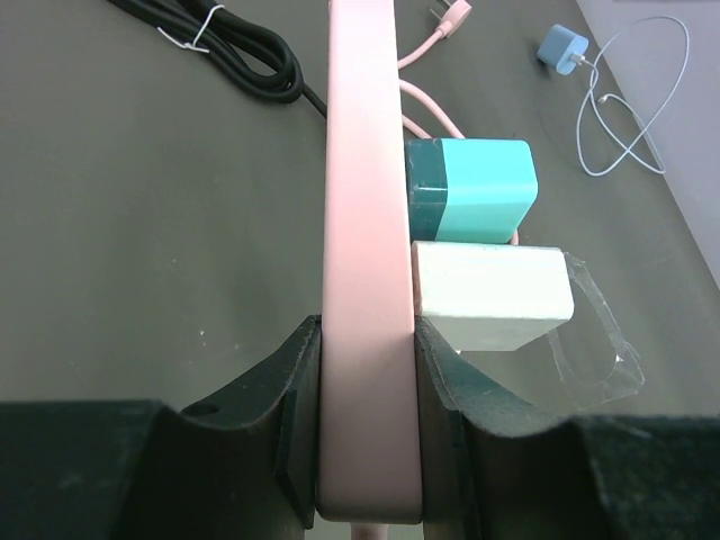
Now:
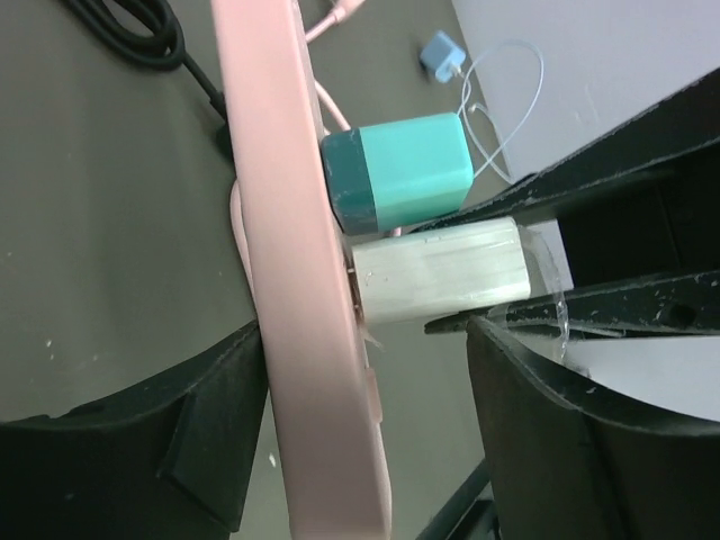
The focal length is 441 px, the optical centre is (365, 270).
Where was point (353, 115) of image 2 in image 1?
[462, 117]
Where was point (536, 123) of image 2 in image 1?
[686, 100]
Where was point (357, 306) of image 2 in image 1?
moved
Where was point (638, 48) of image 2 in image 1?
out of view
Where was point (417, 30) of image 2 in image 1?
[532, 27]
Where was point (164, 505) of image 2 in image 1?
on the gripper
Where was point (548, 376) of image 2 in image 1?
on the gripper
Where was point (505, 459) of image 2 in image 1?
on the gripper
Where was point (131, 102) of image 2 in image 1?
[260, 132]
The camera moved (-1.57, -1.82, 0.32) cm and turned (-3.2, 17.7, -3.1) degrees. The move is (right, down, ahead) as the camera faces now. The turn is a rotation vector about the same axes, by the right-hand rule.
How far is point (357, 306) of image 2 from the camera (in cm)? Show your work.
Same point in image 1: it moved, so can't triangulate
Depth by eye ≈ 14.5 cm
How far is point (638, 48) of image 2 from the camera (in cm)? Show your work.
Same point in image 1: out of view, so can't triangulate
Depth by eye ≈ 61.3 cm
